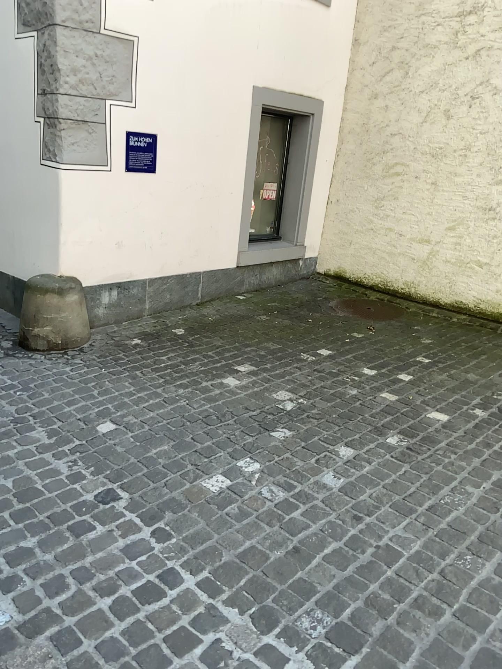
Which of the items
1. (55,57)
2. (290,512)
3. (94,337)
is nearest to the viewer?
(290,512)

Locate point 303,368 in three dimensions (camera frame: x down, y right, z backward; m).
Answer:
(0.24, 0.34, -3.70)

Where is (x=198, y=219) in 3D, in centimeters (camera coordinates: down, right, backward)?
(-96, -45, -473)

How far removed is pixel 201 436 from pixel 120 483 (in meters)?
0.52

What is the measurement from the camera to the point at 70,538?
2.03m

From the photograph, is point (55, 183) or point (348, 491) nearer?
point (348, 491)

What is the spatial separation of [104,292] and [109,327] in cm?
26

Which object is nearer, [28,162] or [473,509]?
[473,509]

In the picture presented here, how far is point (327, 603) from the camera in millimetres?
1781

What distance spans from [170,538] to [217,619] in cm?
41

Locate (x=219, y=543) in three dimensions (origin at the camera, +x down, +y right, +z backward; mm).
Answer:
(770, -118, -2035)

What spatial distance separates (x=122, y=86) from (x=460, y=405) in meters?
3.05

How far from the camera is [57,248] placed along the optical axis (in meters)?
3.83

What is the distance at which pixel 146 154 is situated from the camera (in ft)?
13.3

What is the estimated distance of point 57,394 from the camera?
317cm

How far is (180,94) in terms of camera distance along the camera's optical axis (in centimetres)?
422

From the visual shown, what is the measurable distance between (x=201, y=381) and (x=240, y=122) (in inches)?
99.1

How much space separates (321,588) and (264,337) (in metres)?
2.56

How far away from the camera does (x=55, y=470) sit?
8.02ft

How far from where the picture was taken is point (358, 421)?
3.00 metres

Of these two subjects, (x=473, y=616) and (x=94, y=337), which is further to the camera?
(x=94, y=337)

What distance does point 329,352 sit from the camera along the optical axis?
4.02 metres

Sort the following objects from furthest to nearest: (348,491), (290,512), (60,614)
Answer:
(348,491) > (290,512) > (60,614)
